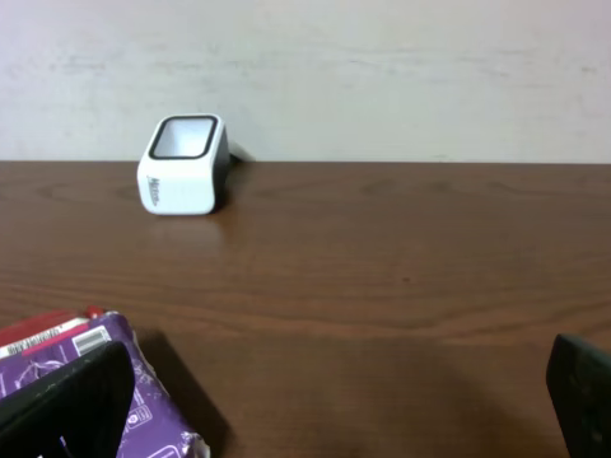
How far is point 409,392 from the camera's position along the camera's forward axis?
26.7 centimetres

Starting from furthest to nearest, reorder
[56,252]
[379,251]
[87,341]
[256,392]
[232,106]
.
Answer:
1. [232,106]
2. [56,252]
3. [379,251]
4. [256,392]
5. [87,341]

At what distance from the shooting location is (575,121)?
1.756ft

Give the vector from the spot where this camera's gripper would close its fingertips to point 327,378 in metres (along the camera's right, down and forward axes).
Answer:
(0.009, 0.068, 0.189)

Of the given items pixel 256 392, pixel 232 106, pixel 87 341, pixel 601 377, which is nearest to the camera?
pixel 601 377

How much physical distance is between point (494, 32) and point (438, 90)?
9.4 centimetres

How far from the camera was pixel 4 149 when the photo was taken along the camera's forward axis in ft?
2.23

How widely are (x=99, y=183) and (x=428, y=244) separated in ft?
1.49

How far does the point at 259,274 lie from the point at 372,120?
30.1 centimetres

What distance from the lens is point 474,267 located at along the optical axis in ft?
1.22

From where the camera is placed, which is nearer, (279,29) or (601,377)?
(601,377)

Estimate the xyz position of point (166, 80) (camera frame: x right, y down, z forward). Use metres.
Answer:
(-0.192, -0.206, 0.585)

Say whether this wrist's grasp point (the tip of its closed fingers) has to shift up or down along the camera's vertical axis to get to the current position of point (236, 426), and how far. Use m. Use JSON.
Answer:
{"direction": "down", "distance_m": 0.089}

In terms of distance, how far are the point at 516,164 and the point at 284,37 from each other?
0.36 m

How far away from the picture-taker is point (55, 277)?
0.41 metres

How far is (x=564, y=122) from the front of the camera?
53.8cm

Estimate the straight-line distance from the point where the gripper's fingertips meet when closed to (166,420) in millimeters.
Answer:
148

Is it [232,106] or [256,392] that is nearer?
[256,392]

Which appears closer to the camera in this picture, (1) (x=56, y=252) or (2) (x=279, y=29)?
(1) (x=56, y=252)

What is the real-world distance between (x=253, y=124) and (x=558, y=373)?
0.56 meters

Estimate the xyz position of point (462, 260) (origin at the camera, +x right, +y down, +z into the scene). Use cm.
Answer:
(14.9, 3.0, 38.1)

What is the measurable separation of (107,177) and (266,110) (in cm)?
24.8

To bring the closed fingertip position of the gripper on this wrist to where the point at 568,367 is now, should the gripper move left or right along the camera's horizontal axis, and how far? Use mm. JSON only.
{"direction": "right", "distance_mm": 50}

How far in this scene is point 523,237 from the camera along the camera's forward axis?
40.5 cm

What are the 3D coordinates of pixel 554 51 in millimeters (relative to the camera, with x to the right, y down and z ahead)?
(315, -225, 496)

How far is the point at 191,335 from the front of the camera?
0.33 m

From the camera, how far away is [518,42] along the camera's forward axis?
49.7 centimetres
